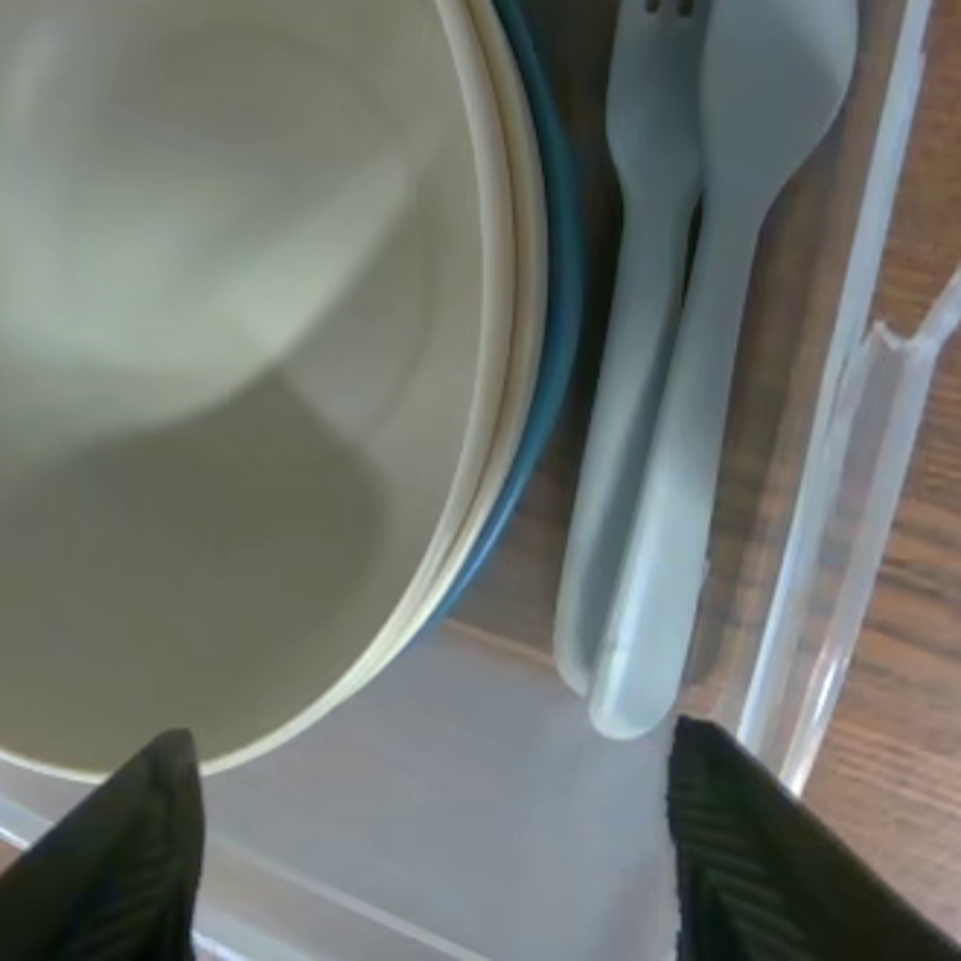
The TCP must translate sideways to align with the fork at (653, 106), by 48 millimeters to the right.
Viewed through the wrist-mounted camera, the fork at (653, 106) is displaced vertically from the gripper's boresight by 53 millimeters up.
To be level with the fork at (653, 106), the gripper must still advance 125 millimeters.
